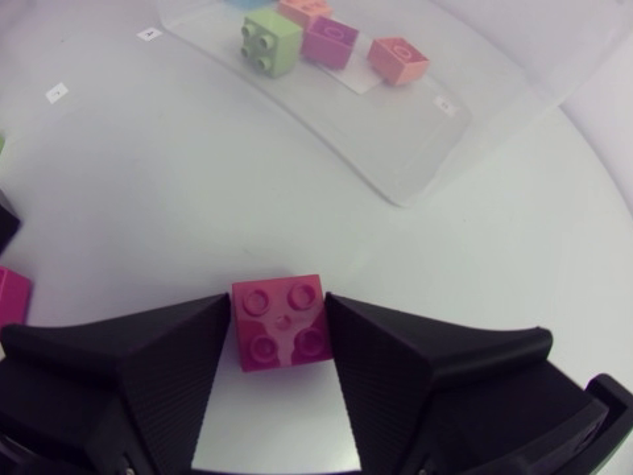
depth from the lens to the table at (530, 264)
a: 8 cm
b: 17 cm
b: 17 cm
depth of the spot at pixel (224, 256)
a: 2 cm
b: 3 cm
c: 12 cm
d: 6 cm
c: 12 cm
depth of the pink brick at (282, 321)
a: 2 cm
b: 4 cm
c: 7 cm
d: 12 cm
d: 12 cm
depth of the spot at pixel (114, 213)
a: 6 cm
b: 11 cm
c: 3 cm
b: 11 cm
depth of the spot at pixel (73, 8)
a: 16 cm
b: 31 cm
a: 16 cm
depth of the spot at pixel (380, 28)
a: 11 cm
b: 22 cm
b: 22 cm
